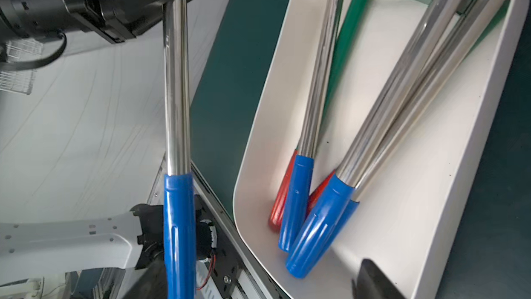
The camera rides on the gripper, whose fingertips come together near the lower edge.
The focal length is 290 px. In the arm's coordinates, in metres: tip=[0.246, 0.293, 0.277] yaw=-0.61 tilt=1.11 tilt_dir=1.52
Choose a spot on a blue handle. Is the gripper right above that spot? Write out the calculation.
Blue handle: at (180, 222)
Going straight down, the gripper lands at: (470, 259)
Offset right in the image ≈ -0.154 m
Offset up in the image ≈ 0.025 m
Image right, in the arm's axes = (cos(yaw), sin(yaw)) = (cos(-0.61), sin(-0.61)) = (0.820, -0.573)
Image up, in the arm's axes = (-sin(yaw), cos(yaw)) = (0.573, 0.820)
Move = offset right × image right + offset up × image up = -0.154 × (0.820, -0.573) + 0.025 × (0.573, 0.820) = (-0.112, 0.109) m
Goal = tip + move = (0.246, 0.293) + (-0.112, 0.109) = (0.134, 0.402) m
Length of the move = √((-0.112)² + 0.109²) = 0.156 m
Lined up (within 0.02 m)? 0.156 ≥ 0.02, so no
